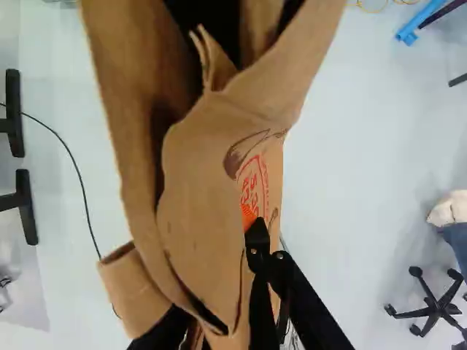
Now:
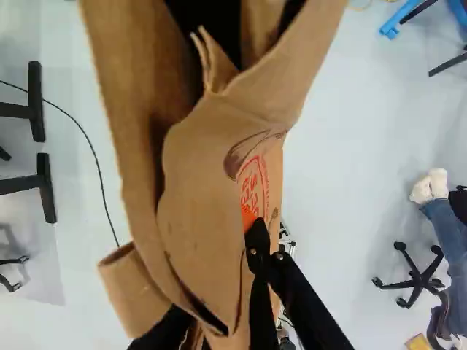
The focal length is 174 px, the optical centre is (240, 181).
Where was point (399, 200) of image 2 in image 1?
[415, 222]
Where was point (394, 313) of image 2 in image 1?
[407, 341]
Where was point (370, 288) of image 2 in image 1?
[382, 317]
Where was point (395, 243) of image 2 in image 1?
[411, 269]
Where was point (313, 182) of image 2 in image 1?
[321, 203]
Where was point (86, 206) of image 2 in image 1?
[69, 227]
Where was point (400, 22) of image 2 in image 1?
[419, 26]
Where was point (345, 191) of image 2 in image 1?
[356, 212]
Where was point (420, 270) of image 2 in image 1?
[436, 297]
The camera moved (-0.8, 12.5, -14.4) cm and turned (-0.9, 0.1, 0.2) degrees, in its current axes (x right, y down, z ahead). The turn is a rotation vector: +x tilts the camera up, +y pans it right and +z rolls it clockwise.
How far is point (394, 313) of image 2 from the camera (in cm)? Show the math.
Match in image 1: (407, 341)
Lens distortion: too large to triangulate
Depth ~ 164.4 cm
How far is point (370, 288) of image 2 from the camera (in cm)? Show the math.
Match in image 1: (382, 317)
Lens distortion: too large to triangulate
Depth ~ 158.8 cm
